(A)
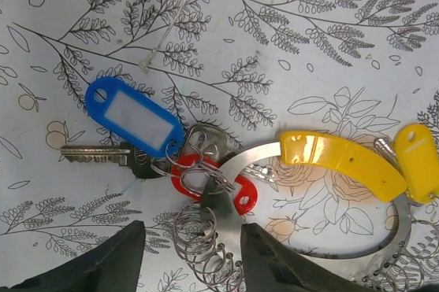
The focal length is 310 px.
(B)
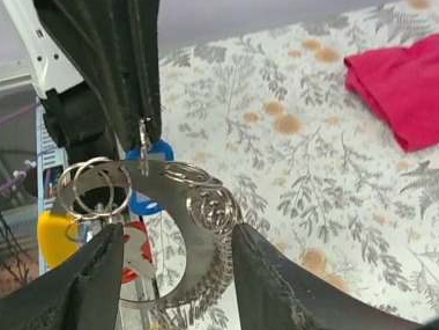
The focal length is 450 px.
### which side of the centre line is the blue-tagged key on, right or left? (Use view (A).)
left

